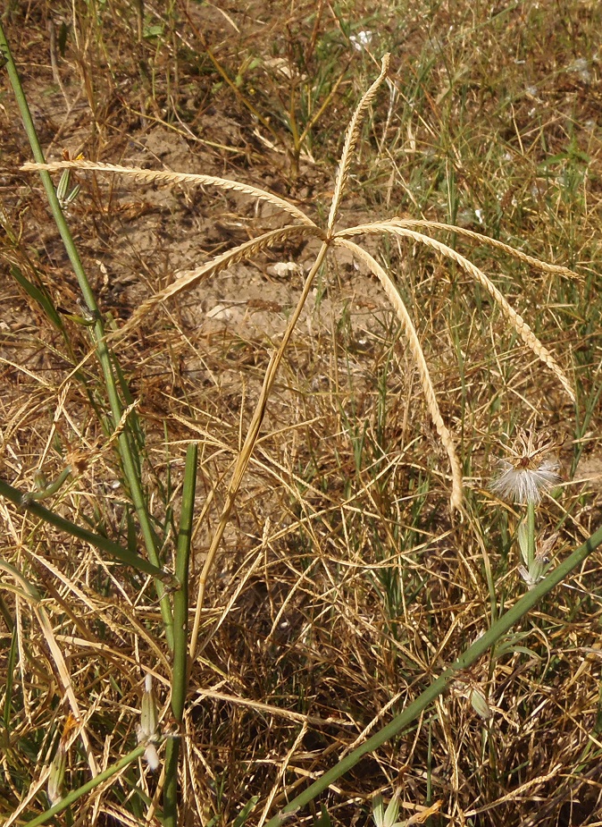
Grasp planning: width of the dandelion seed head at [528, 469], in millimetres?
14mm
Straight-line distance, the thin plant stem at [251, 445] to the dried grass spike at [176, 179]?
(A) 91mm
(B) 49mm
B
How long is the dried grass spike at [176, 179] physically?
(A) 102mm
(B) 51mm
B
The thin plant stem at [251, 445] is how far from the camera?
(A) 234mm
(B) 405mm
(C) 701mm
A
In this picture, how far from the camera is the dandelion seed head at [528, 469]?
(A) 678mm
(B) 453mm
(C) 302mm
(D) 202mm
C
